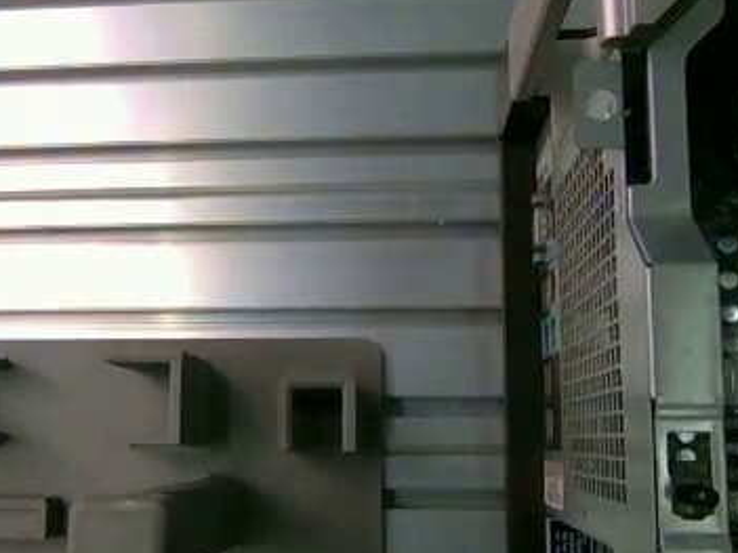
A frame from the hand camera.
From where the picture was taken, pixel <675, 257> is about 8.0 inches away.
Pixel <654, 160> is at a depth of 8.7 inches.
Between pixel <242, 53> and pixel <554, 308>, the one lying at greater depth is pixel <242, 53>.
